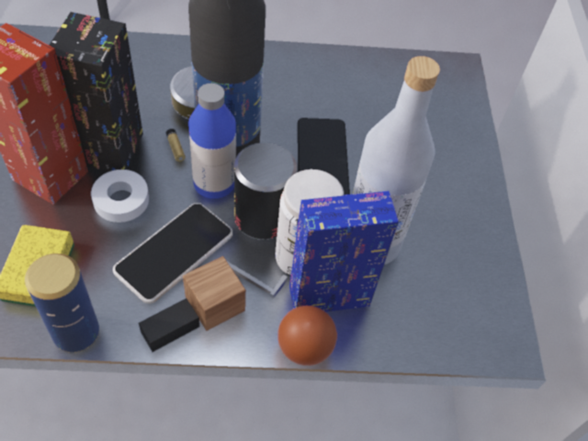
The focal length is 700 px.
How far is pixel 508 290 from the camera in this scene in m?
0.882

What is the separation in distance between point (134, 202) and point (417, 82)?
410 millimetres

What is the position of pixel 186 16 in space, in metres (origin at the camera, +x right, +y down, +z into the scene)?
(-0.322, -0.615, 2.117)

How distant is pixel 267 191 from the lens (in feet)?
2.663

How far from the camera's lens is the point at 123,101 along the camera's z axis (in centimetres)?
87.7

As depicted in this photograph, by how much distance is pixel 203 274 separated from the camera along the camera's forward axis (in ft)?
2.639

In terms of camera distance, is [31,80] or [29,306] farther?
[29,306]

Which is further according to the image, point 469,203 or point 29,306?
point 469,203

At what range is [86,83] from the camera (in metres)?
0.811

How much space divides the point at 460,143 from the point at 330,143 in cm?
19.2

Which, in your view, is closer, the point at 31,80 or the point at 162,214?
the point at 31,80

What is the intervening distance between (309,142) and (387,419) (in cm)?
71.8

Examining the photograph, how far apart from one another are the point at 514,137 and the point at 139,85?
633mm

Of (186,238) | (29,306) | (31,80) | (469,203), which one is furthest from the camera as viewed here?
(469,203)

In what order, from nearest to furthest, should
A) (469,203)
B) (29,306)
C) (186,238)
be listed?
(29,306)
(186,238)
(469,203)

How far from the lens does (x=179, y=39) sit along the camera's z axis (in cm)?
109.9

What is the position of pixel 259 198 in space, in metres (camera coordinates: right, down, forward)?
(-0.040, -0.025, 0.824)

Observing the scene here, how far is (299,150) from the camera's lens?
97.8 cm

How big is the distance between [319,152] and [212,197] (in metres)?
0.163

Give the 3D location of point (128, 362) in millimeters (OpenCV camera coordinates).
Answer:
(-187, 160, 794)

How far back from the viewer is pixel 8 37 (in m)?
0.768

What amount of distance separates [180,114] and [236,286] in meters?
0.320

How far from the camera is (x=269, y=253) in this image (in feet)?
2.916
